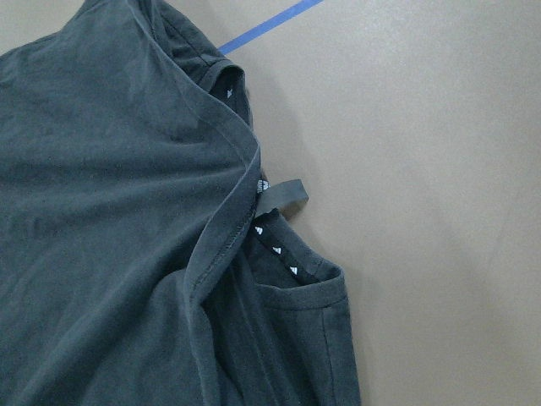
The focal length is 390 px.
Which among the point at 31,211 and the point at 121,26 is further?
the point at 121,26

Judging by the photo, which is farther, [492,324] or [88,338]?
[88,338]

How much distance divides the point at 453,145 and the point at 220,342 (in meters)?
0.203

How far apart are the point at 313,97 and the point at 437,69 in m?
0.089

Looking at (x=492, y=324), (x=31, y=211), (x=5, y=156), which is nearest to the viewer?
(x=492, y=324)

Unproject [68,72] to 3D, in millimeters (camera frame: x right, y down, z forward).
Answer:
(-191, -122, 368)

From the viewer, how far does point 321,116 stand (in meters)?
0.292

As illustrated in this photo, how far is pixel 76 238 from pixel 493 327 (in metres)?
0.312

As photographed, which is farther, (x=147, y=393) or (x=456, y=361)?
(x=147, y=393)

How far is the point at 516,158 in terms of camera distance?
24.6 cm

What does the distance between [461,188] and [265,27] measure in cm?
20.1

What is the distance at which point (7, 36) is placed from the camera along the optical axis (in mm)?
421

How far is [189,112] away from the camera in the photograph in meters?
0.300

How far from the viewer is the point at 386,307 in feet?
0.819

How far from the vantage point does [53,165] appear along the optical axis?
35.4 centimetres

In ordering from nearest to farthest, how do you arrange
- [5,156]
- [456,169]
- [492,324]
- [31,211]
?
[492,324] < [456,169] < [31,211] < [5,156]

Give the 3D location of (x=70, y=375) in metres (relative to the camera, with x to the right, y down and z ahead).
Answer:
(-0.152, 0.132, 0.295)

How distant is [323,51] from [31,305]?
1.048 ft

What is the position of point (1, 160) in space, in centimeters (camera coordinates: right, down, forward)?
(-25.1, -3.9, 36.2)

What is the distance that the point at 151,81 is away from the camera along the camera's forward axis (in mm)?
335

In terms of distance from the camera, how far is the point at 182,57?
0.336 m

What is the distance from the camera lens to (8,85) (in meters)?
0.394

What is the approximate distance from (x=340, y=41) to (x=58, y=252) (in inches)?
11.32
